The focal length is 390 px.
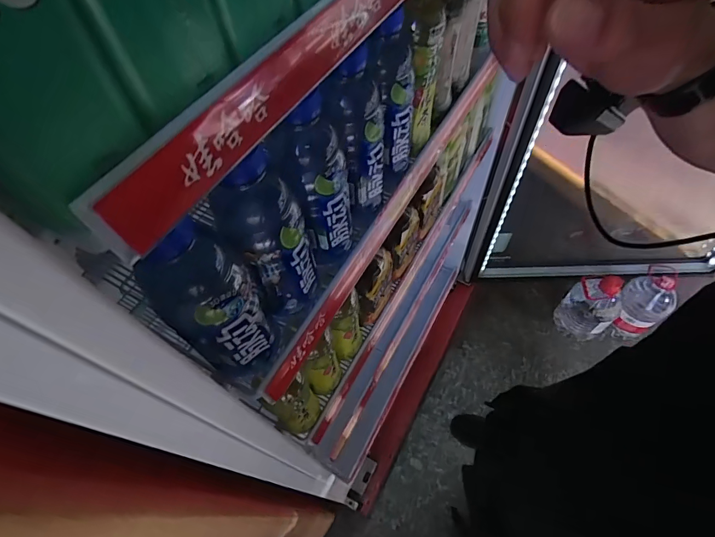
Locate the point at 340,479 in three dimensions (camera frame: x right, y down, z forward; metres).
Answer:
(-0.045, 0.575, 1.068)

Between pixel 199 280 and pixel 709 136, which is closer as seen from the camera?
pixel 199 280

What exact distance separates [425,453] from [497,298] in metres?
0.645

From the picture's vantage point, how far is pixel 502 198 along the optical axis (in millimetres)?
1077

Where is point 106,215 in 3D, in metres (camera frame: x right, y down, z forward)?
(-0.100, -0.021, 0.157)

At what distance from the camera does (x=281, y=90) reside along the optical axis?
8.54 inches

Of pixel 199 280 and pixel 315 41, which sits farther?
pixel 199 280

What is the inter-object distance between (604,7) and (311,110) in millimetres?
201

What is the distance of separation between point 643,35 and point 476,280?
49.65 inches

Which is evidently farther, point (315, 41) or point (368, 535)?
point (368, 535)

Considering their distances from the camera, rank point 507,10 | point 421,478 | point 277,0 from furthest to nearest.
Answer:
point 421,478, point 277,0, point 507,10

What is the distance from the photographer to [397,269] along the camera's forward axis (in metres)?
0.687

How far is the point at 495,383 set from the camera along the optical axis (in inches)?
55.31

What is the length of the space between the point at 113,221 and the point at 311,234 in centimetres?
23.8

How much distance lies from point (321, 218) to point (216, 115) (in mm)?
186

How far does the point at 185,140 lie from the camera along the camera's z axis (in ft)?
0.583

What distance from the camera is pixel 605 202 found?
1.782 metres

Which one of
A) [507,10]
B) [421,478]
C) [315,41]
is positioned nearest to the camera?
[507,10]

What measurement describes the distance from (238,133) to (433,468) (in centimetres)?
135.9

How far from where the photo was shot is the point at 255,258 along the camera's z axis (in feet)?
1.021

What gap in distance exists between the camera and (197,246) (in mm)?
261

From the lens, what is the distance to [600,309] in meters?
1.366

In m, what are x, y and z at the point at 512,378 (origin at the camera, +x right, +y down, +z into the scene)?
(0.557, 0.397, 1.412)
